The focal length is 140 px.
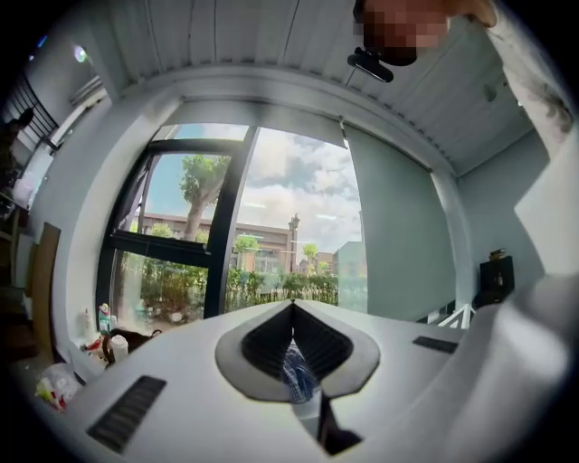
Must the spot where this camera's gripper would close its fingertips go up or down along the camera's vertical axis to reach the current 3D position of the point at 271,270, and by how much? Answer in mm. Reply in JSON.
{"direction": "down", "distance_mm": 166}

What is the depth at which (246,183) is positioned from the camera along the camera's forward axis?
84.7cm

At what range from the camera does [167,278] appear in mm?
664

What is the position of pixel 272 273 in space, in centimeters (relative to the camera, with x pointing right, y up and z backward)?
(-9.4, -23.5, -77.6)

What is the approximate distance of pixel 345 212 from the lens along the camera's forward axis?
917 millimetres

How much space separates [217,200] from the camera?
0.80m

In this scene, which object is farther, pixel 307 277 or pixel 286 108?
pixel 286 108

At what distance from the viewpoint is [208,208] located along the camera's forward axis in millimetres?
785

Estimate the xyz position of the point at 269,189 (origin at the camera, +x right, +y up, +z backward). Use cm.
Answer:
(-13.0, 28.9, -86.7)

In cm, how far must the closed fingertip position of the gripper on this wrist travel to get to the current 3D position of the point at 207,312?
68.5

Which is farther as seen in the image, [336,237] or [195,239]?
[336,237]

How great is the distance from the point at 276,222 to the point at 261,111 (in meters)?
1.04

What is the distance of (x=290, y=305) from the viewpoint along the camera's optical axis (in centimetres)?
10.1

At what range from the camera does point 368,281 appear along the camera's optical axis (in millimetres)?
726

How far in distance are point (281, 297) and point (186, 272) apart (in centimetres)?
59.2

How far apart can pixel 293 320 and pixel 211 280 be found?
654 millimetres

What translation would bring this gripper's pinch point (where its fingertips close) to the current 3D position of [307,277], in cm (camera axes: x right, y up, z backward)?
(10.2, -21.3, -69.2)

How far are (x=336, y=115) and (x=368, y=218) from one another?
1.15 meters

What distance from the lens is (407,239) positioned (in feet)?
2.90

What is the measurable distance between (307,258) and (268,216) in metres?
0.35

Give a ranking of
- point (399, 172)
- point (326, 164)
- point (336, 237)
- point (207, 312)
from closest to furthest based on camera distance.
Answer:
point (207, 312) → point (336, 237) → point (326, 164) → point (399, 172)

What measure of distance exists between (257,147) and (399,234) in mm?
1271

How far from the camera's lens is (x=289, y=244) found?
2.694 feet

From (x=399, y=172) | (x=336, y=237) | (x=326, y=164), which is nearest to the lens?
(x=336, y=237)

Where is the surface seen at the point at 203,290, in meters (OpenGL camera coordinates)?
(-0.501, -0.336, -0.689)

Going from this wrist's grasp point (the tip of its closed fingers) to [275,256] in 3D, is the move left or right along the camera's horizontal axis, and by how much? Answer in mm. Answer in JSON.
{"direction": "left", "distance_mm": 87}

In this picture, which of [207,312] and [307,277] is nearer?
[207,312]
